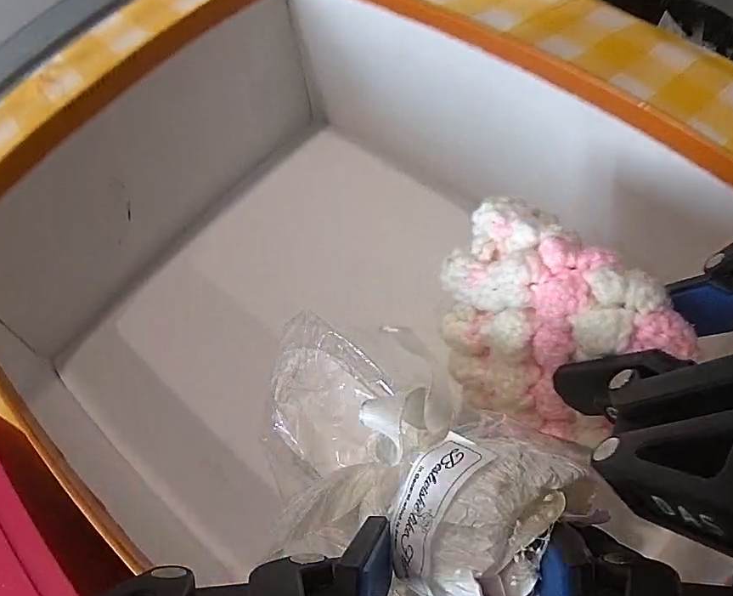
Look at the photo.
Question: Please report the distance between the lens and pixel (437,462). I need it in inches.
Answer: About 5 inches.

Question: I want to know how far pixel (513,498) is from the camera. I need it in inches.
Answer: About 5 inches.

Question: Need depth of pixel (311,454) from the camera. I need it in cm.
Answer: I'd say 17 centimeters.

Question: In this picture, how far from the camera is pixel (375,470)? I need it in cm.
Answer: 15 centimeters, roughly.

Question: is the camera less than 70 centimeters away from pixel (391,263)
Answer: Yes

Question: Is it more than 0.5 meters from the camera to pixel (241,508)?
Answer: No

